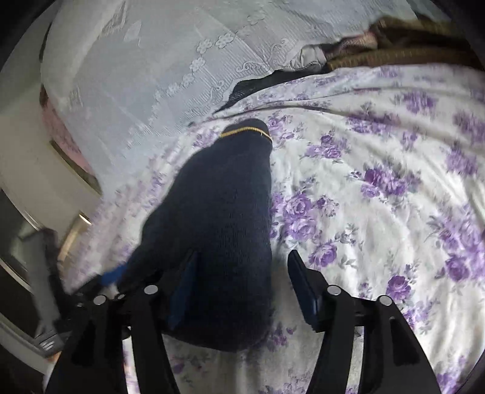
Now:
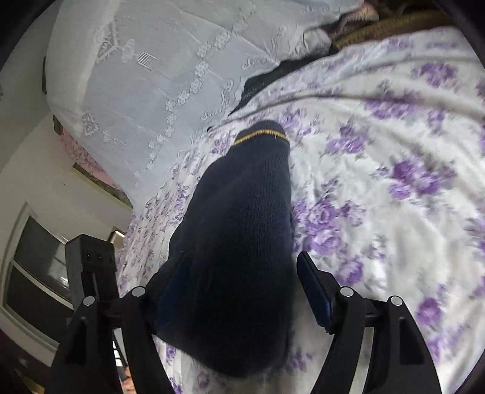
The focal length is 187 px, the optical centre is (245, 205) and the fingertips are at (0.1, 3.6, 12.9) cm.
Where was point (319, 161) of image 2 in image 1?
[299, 162]
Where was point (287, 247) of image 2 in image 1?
[266, 234]
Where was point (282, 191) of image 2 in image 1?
[263, 182]
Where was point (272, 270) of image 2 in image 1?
[254, 256]
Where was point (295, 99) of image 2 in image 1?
[283, 106]
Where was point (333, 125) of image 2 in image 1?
[315, 133]
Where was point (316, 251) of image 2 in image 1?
[292, 236]
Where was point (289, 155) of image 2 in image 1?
[271, 154]
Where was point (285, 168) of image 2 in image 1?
[267, 164]
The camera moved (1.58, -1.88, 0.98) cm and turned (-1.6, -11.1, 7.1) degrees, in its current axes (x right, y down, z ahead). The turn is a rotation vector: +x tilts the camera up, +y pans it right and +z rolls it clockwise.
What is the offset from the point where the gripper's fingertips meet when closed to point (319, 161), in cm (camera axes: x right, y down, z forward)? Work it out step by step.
Same point in image 1: (299, 162)
Lens distortion: small
With the camera's turn undone = (299, 162) rotated by (1.6, 11.1, -7.1) degrees = (335, 144)
Disparity in y = 144 - 161 = -17 px
Pixels from centre = 144 - 205 = -61 px
Depth = (focal length * move down - pixels from centre * move ahead) / disparity = (187 * (-1.88) - (-61) * 0.98) / (-17) = (-351.56 - (-59.78)) / (-17) = -291.78 / (-17) = 17.2 cm
Right of the camera ~ 7.4 cm
Down from the camera ~ -4.3 cm
From the fingertips = (right, down, depth) - fingertips = (7.4, -4.3, 17.2) - (0.1, 3.6, 12.9) = (7.3, -7.9, 4.3) cm
Would closing now pinch that exact spot? no
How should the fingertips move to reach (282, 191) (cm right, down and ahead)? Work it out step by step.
Same point in image 1: (263, 182)
Lens distortion: small
With the camera's turn undone = (263, 182) rotated by (1.6, 11.1, -7.1) degrees = (297, 171)
Disparity in y = 171 - 191 = -20 px
Pixels from centre = 171 - 205 = -34 px
Depth = (focal length * move down - pixels from centre * move ahead) / disparity = (187 * (-1.88) - (-34) * 0.98) / (-20) = (-351.56 - (-33.32)) / (-20) = -318.24 / (-20) = 15.9 cm
Right of the camera = (x - centre x) * depth / focal length = (282 - 245) * 15.9 / 187 = 3.1 cm
Down from the camera = (y - centre y) * depth / focal length = (191 - 205) * 15.9 / 187 = -1.2 cm
From the fingertips = (right, down, depth) - fingertips = (3.1, -1.2, 15.9) - (0.1, 3.6, 12.9) = (3.0, -4.8, 3.0) cm
Would closing now pinch that exact spot? no
